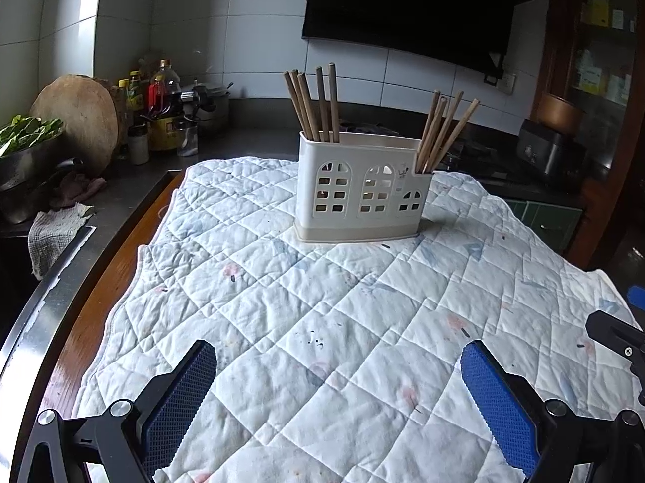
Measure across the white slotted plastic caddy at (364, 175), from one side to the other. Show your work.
Physical size ≈ 15.6 cm
Opposite edges: (361, 241), (367, 134)
Apparent size = √((367 - 361)² + (241 - 134)²) = 107 px
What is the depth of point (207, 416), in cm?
20.2
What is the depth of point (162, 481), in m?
0.148
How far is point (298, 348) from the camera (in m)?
0.274
